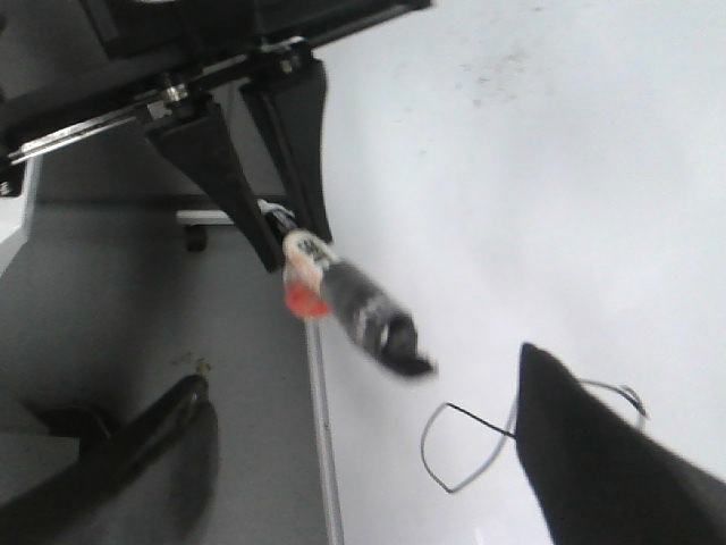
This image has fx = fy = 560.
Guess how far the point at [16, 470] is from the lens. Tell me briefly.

Estimated at 70.3 cm.

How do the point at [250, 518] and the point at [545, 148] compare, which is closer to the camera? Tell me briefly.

The point at [545, 148] is nearer the lens.

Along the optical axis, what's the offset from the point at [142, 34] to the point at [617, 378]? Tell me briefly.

It's 18.3 cm farther away.

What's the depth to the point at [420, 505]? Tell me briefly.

Maybe 41.3 cm.

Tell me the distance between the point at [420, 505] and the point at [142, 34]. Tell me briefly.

I'd say 37.0 cm.

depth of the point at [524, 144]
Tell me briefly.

Estimated at 41.9 cm.

